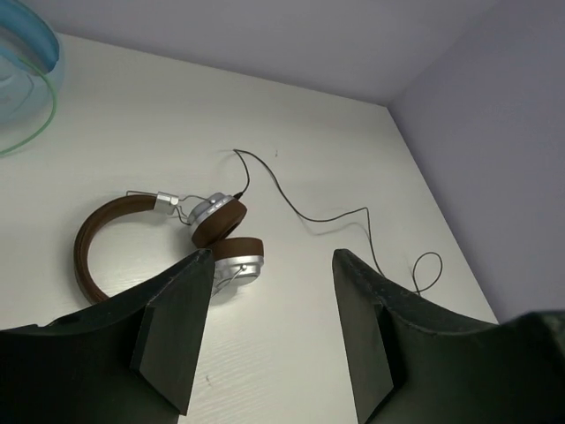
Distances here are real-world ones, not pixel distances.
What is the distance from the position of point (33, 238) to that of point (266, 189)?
31.9 cm

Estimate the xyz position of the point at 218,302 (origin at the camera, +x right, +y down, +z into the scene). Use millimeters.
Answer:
(-83, 107, 433)

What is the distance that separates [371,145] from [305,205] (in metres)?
0.309

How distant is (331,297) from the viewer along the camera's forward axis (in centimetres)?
53.6

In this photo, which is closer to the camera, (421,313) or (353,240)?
(421,313)

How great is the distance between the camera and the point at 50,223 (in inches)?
14.58

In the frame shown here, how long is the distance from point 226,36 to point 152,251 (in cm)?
40.2

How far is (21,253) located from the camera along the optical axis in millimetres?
343

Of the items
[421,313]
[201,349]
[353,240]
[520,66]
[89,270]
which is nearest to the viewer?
[421,313]

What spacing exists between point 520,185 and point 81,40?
2.785 ft

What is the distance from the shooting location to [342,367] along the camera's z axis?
48.7cm

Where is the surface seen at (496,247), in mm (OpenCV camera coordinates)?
(474, 69, 767)

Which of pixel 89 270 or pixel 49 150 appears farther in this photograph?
pixel 49 150

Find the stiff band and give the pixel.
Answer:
(84, 256)

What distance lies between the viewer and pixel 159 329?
0.089 meters

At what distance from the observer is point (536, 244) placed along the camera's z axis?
707 millimetres

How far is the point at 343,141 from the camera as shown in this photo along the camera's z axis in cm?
76.0

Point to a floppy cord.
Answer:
(305, 218)

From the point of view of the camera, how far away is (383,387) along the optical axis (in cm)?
7.5
